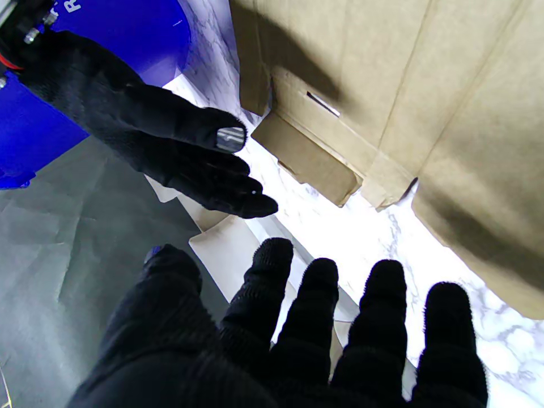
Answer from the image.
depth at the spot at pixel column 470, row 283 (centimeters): 19
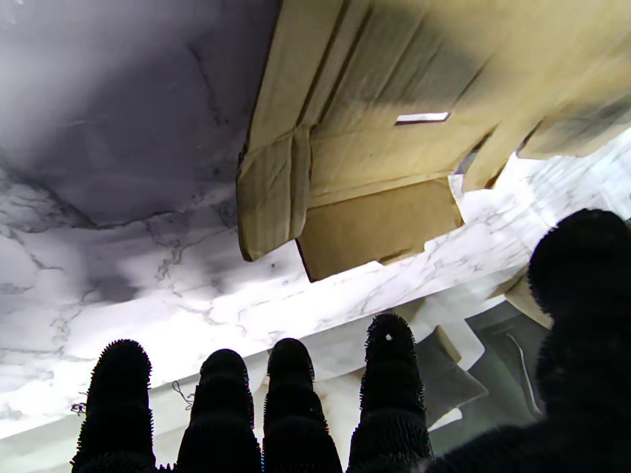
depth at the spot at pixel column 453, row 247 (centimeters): 34
